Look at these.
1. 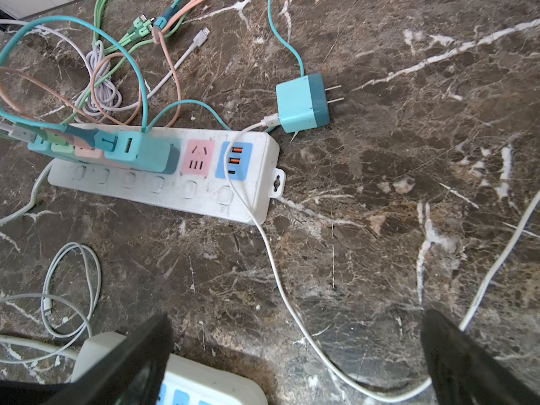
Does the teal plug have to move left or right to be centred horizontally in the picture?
right
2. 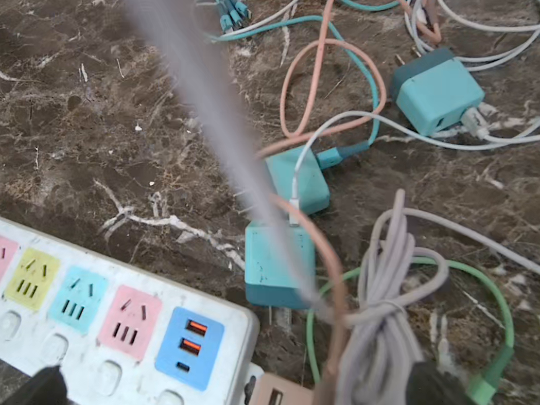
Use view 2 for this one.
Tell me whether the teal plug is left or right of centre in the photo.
right
